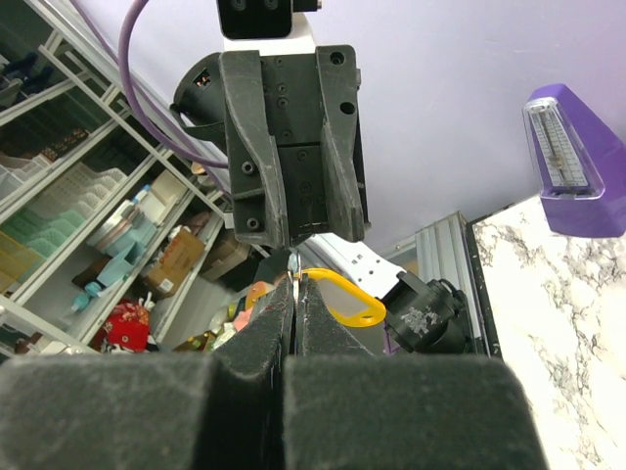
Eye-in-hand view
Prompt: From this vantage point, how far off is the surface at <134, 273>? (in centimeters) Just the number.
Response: 205.7

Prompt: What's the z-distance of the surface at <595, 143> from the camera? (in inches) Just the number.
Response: 18.0

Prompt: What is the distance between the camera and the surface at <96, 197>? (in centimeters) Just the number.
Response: 224.6

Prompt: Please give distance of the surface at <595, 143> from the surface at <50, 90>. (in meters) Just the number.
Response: 2.621

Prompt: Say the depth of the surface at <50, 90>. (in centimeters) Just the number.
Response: 216.6

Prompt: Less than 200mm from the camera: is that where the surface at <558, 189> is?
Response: no

